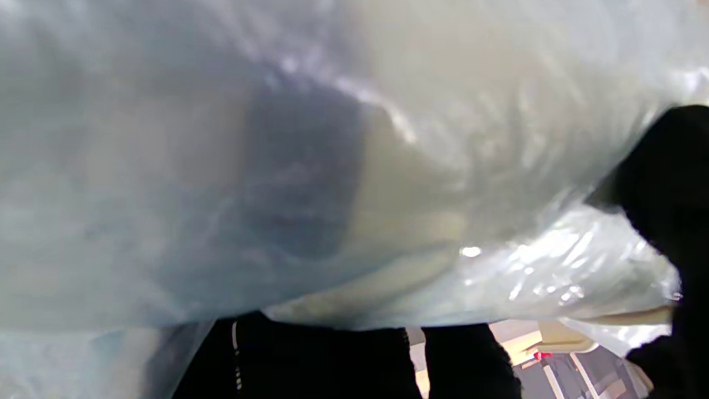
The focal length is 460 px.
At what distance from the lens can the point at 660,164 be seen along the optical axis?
7.9 cm

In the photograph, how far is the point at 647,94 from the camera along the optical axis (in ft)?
0.274

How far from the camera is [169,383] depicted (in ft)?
0.308

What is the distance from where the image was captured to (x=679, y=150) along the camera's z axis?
7.8 cm

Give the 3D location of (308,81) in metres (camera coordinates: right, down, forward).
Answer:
(-0.006, -0.017, 0.066)

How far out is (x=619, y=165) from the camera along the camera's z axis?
8.7 cm

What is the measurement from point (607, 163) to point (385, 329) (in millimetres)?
55

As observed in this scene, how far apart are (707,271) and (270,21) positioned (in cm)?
7.1

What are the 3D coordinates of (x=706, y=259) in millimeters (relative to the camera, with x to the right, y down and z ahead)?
(52, 9, 64)

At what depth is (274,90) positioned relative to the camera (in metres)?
0.066

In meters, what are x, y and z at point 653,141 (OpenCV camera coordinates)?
(0.056, -0.011, 0.083)

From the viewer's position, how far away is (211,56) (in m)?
0.064

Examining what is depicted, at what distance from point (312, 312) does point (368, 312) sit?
0.036ft

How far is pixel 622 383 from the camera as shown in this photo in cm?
92.3

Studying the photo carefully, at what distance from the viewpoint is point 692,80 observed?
0.090 metres

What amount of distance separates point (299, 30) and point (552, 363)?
2.790 feet
